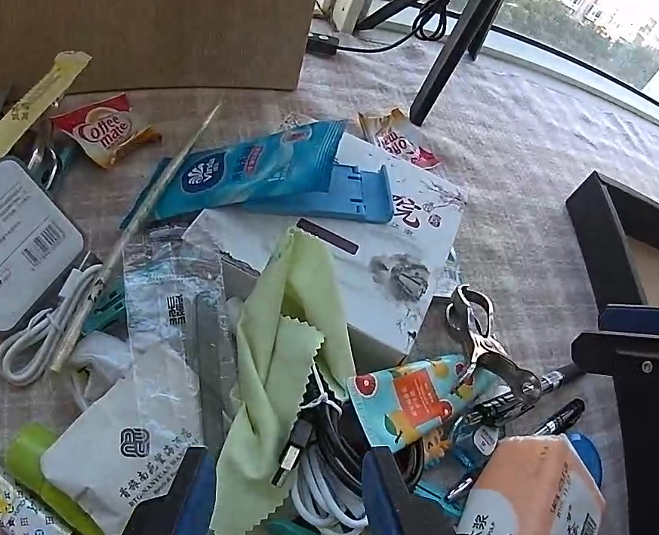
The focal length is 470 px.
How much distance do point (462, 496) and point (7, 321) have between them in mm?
232

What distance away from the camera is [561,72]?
0.54 meters

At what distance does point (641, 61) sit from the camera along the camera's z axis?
1.848 feet

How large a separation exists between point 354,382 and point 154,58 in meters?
0.26

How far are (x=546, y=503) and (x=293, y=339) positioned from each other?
127 mm

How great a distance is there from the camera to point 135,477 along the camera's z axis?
153mm

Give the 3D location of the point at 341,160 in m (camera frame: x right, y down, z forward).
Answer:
(0.007, -0.061, 0.259)

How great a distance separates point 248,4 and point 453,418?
0.955ft

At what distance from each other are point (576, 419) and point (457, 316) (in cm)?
11.2

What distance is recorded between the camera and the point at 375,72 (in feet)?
1.30

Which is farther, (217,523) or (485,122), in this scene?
(485,122)

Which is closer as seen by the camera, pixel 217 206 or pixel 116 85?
pixel 217 206

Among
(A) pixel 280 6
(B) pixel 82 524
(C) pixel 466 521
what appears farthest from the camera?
(A) pixel 280 6

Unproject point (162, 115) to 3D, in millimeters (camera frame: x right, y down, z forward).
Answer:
(-113, -109, 298)

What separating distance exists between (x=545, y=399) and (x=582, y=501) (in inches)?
3.94

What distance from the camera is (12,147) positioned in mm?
206

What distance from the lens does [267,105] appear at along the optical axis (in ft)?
1.08

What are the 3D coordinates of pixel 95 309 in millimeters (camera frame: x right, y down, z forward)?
(-105, 17, 189)

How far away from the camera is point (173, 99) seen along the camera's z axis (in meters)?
0.31

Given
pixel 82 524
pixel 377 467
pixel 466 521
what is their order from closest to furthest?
pixel 377 467
pixel 82 524
pixel 466 521

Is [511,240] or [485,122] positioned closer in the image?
[511,240]

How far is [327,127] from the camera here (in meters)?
0.23

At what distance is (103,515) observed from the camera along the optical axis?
14.4cm
